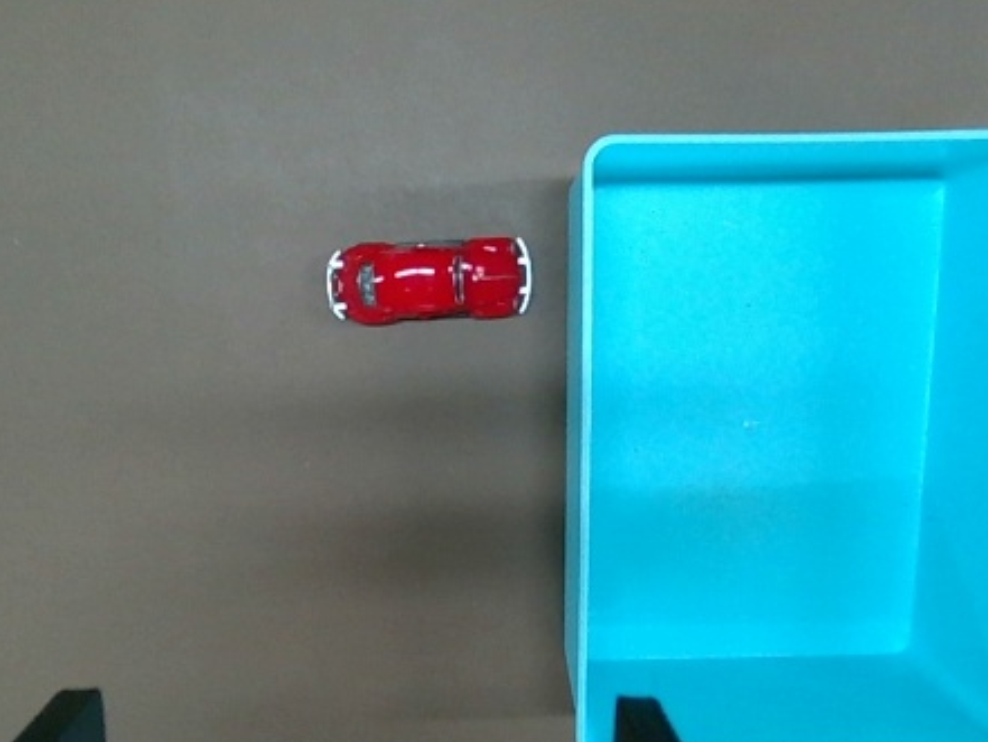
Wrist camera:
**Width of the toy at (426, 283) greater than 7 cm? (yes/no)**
No.

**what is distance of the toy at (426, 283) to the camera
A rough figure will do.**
48 cm.

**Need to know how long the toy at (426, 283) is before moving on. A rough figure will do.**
12 cm.

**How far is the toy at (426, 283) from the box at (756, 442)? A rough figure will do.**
23 cm.

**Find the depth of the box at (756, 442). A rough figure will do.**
53 cm.

